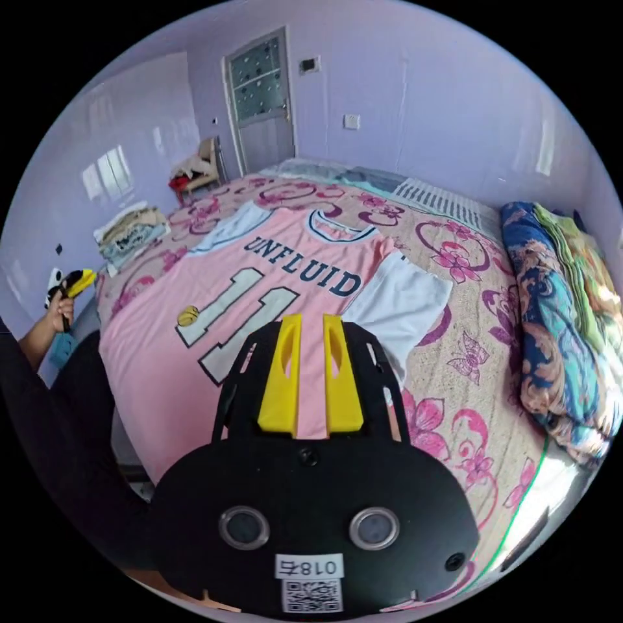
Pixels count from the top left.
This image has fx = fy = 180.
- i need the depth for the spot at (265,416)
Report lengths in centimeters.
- 6.2 centimeters
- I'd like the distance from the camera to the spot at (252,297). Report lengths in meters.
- 0.360 meters
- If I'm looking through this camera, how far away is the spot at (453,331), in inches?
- 11.4 inches
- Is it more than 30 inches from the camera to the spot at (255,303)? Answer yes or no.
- No
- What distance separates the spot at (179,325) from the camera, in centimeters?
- 32.5 centimeters
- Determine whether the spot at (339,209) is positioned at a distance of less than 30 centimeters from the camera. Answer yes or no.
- No
